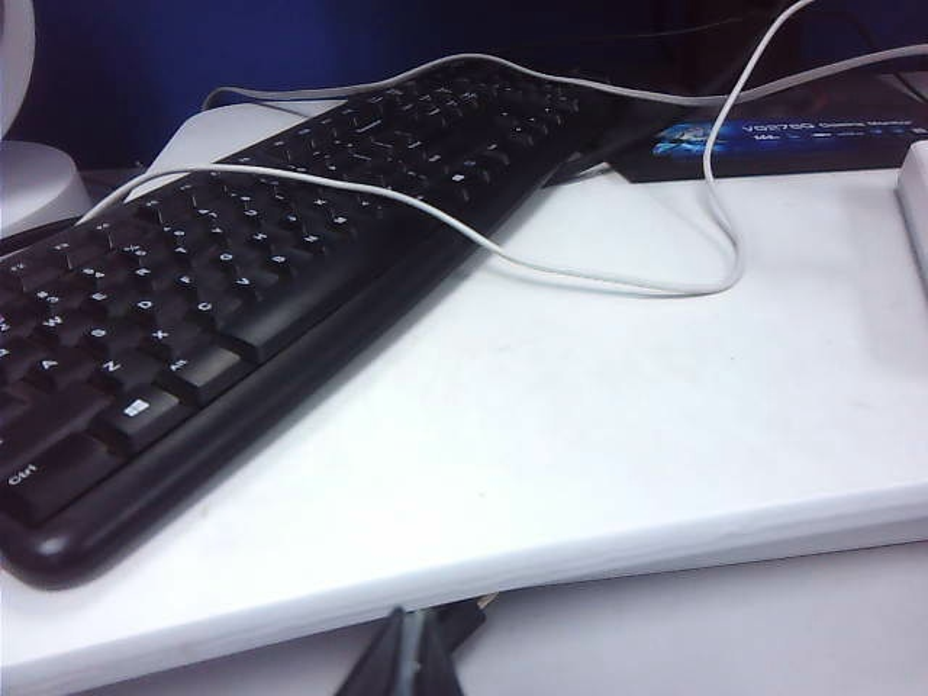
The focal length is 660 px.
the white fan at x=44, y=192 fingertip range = 37.8 cm
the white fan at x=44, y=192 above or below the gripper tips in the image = above
